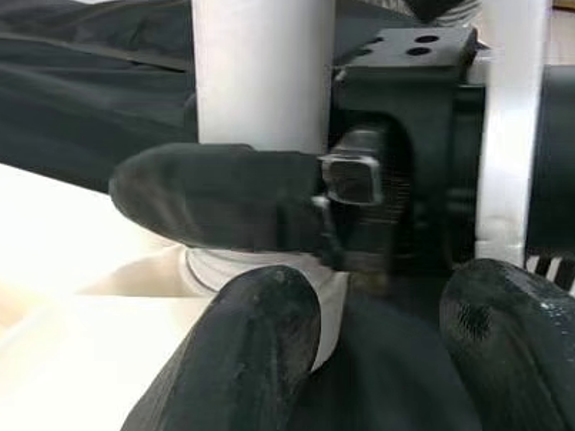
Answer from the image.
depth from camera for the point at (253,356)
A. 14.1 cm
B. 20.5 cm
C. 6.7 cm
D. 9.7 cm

C

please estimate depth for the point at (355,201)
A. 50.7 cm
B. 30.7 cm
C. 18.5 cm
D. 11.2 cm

D

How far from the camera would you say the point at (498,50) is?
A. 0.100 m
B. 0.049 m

A

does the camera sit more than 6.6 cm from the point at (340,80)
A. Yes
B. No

A

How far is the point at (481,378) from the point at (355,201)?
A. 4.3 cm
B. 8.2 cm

A

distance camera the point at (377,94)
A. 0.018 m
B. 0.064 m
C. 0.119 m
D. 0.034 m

C

